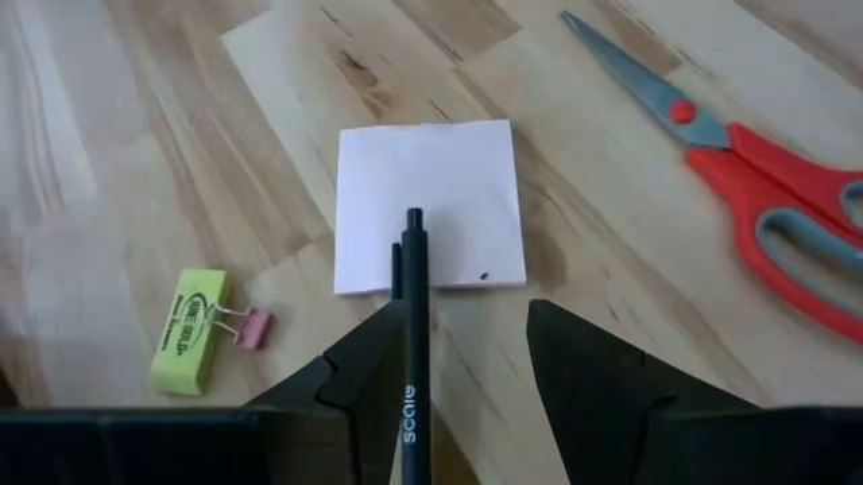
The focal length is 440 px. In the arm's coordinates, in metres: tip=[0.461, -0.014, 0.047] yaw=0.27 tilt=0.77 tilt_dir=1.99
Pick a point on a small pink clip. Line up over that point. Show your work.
Small pink clip: pixel (254, 325)
Spot straight below the gripper: (484, 360)
Offset right in the image ~ -0.090 m
Offset up in the image ~ 0.015 m
Image right, in the arm's axes = (cos(yaw), sin(yaw)) = (cos(0.27), sin(0.27)) = (0.964, 0.267)
Image up, in the arm's axes = (-sin(yaw), cos(yaw)) = (-0.267, 0.964)
Move = offset right * image right + offset up * image up = -0.090 * (0.964, 0.267) + 0.015 * (-0.267, 0.964) = (-0.091, -0.010) m
Goal = tip + move = (0.461, -0.014) + (-0.091, -0.010) = (0.370, -0.024) m
Length of the move = sqrt((-0.091)**2 + (-0.010)**2) = 0.092 m
Lined up already (within 0.02 m)? 0.092 >= 0.02, so no
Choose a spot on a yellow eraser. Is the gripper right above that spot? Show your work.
Yellow eraser: pixel (189, 330)
Spot straight below the gripper: (484, 360)
Offset right in the image ~ -0.116 m
Offset up in the image ~ 0.012 m
Image right, in the arm's axes = (cos(yaw), sin(yaw)) = (cos(0.27), sin(0.27)) = (0.964, 0.267)
Image up, in the arm's axes = (-sin(yaw), cos(yaw)) = (-0.267, 0.964)
Move = offset right * image right + offset up * image up = -0.116 * (0.964, 0.267) + 0.012 * (-0.267, 0.964) = (-0.115, -0.019) m
Goal = tip + move = (0.461, -0.014) + (-0.115, -0.019) = (0.346, -0.033) m
Length of the move = sqrt((-0.115)**2 + (-0.019)**2) = 0.117 m
Lined up (within 0.02 m)? 0.117 >= 0.02, so no
